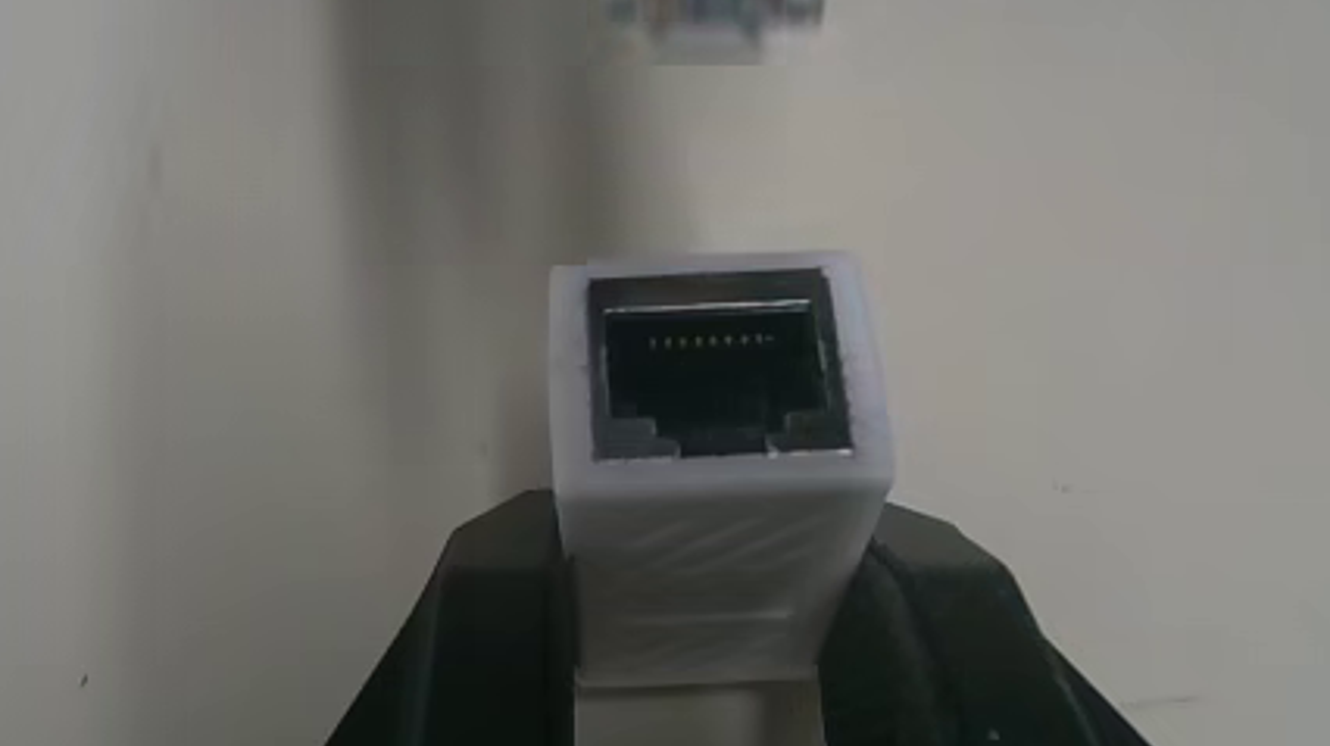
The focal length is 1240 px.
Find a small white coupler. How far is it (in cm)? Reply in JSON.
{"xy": [713, 451], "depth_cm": 7.8}
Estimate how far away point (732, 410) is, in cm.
8.0
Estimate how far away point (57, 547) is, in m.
0.107
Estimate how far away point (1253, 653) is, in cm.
10.3
